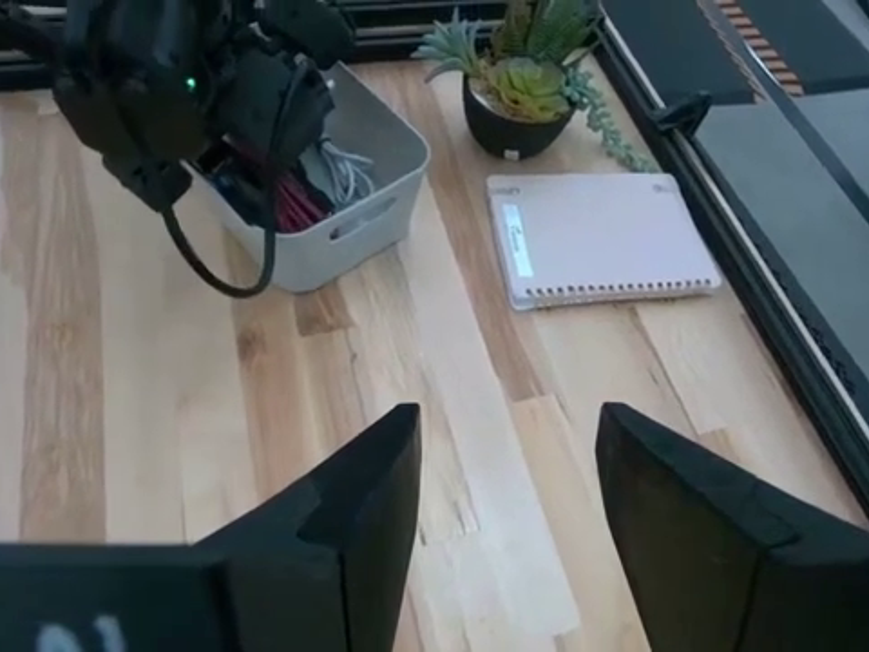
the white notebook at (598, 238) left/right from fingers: right: 11.3cm
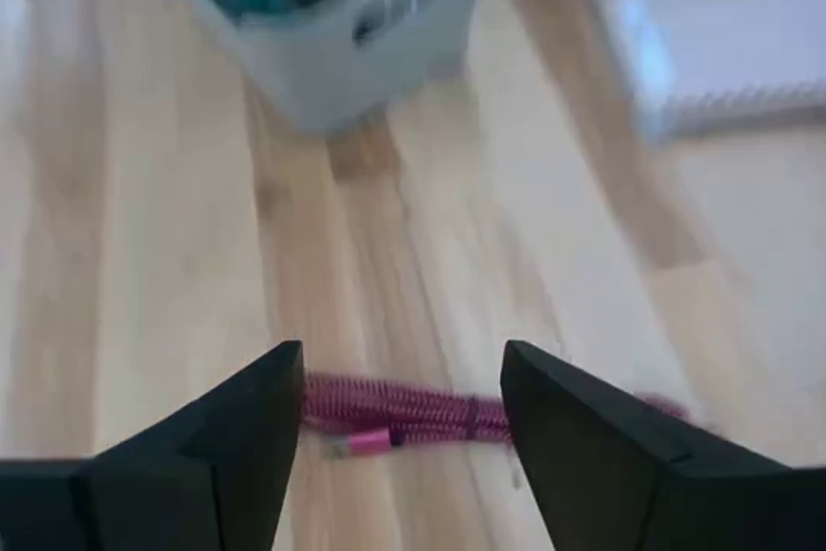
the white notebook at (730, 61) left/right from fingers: right: 19.2cm
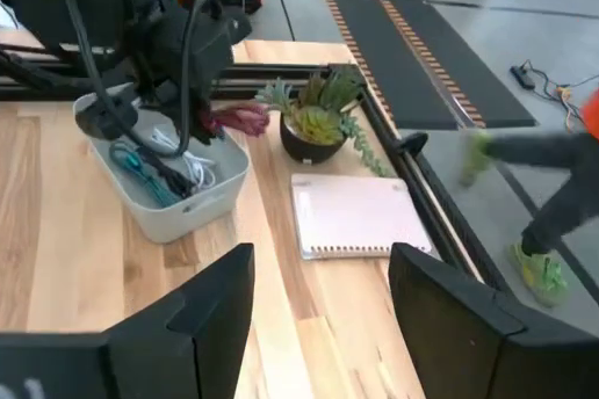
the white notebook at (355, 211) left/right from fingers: right: 8.7cm
